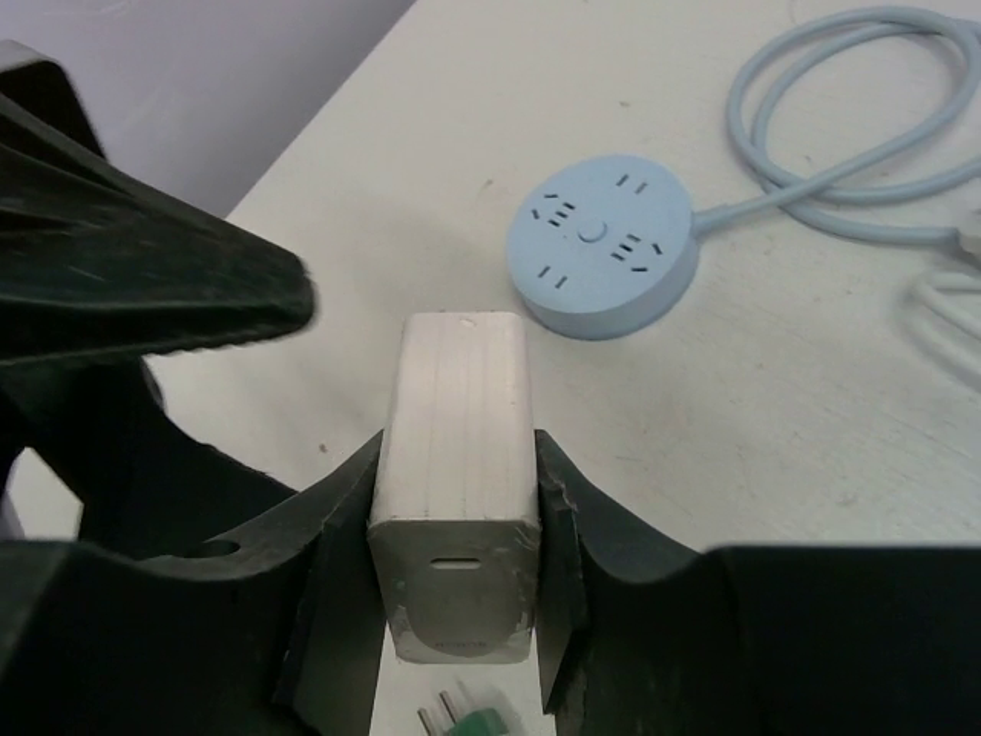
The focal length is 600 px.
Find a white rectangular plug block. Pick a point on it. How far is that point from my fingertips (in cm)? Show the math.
Where the fingertips would meet: pixel (465, 443), depth ≈ 14.9 cm
White rectangular plug block: pixel (454, 512), depth ≈ 9.8 cm
Forward = object depth - fingertip depth = 9.8 - 14.9 = -5.1 cm
Right of the fingertips ≈ 0.0 cm
Down from the fingertips ≈ 0.6 cm
Distance = √(forward² + right² + down²) = √((-5.1)² + 0.0² + 0.6²) = 5.1 cm
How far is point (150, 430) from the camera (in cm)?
17.6
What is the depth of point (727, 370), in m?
0.29
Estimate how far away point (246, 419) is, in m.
0.40
